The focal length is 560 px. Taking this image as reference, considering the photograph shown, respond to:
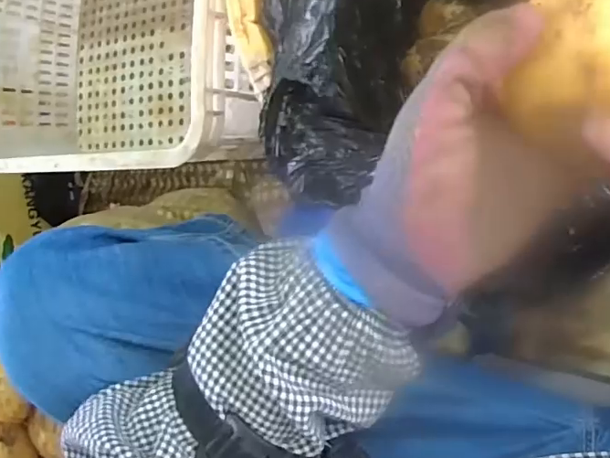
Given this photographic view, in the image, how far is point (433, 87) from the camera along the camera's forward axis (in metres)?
0.207

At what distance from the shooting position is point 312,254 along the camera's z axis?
24.6 centimetres

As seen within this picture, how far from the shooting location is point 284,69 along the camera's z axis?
350mm

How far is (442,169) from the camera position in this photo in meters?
0.210

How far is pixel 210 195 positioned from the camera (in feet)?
2.547

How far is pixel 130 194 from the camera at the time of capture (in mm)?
920

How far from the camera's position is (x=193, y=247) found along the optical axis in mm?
366

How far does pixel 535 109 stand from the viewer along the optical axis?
0.213 metres
